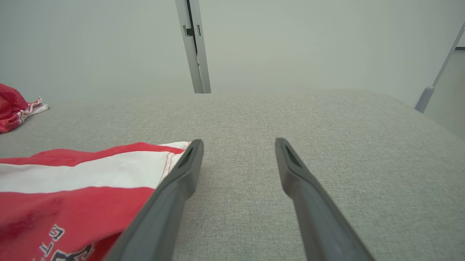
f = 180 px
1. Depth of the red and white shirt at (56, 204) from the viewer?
13.7 centimetres
